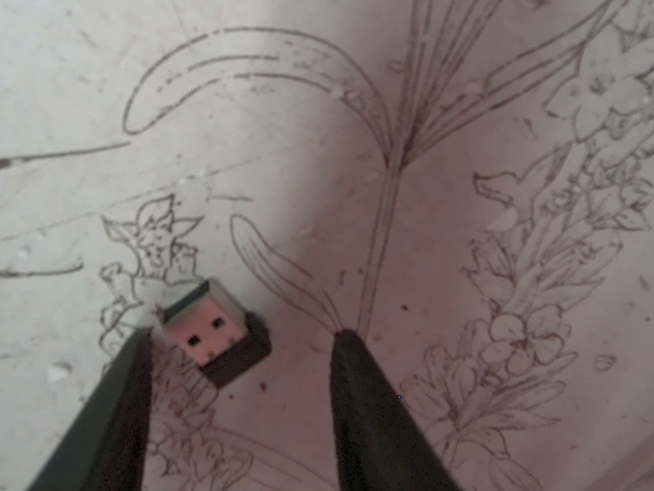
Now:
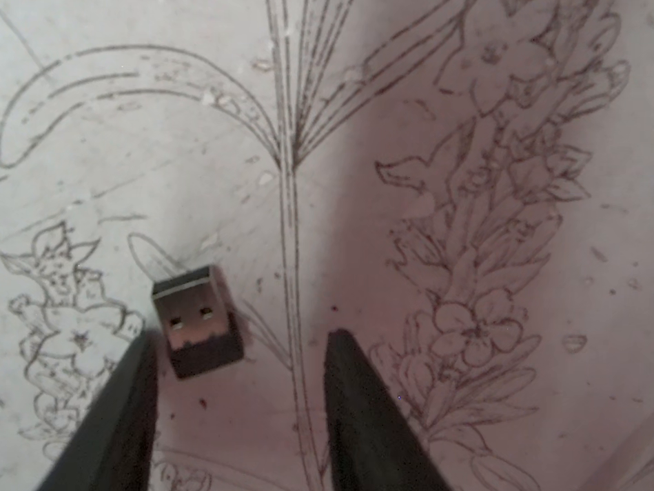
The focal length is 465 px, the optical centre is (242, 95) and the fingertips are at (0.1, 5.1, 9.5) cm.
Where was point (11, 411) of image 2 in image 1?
[77, 377]
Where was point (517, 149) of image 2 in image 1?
[600, 177]
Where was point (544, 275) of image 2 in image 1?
[594, 297]
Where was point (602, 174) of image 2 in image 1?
out of view
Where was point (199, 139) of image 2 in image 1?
[320, 130]
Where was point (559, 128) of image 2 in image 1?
[639, 162]
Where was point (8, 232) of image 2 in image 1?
[117, 198]
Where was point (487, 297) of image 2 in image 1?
[540, 312]
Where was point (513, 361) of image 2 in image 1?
[548, 373]
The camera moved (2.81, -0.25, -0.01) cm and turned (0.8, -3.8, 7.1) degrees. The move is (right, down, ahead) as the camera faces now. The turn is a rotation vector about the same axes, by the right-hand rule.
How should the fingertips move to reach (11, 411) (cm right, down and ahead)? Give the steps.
Same point in image 1: (77, 377)
Lens distortion: small
With the camera's turn undone = (77, 377) rotated by (-0.8, 3.8, -7.1) degrees = (145, 397)
Disparity in x = 145 - 11 = 134 px
Pixels from centre = 145 - 242 = -97 px
Depth = (focal length * move right - pixels from centre * move ahead) / disparity = (465 * 2.81 - (-97) * (-0.01)) / 134 = (1306.65 - 0.97) / 134 = 1305.68 / 134 = 9.7 cm
Right of the camera ≈ -4.9 cm
Down from the camera ≈ 6.1 cm
From the fingertips = (right, down, depth) - fingertips = (-4.9, 6.1, 9.7) - (0.1, 5.1, 9.5) = (-5.0, 1.0, 0.2) cm
Between the fingers? maybe
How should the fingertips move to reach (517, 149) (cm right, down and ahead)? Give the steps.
Same point in image 1: (600, 177)
Lens distortion: small
With the camera's turn undone = (600, 177) rotated by (-0.8, 3.8, -7.1) degrees = (661, 139)
Disparity in x = 661 - 517 = 144 px
Pixels from centre = 661 - 242 = 419 px
Depth = (focal length * move right - pixels from centre * move ahead) / disparity = (465 * 2.81 - 419 * (-0.01)) / 144 = (1306.65 - (-4.19)) / 144 = 1310.84 / 144 = 9.1 cm
Right of the camera = (x - centre x) * depth / focal length = (517 - 242) * 9.1 / 465 = 5.4 cm
Down from the camera = (y - centre y) * depth / focal length = (149 - 95) * 9.1 / 465 = 1.1 cm
From the fingertips = (right, down, depth) - fingertips = (5.4, 1.1, 9.1) - (0.1, 5.1, 9.5) = (5.3, -4.0, -0.4) cm
Between the fingers? no
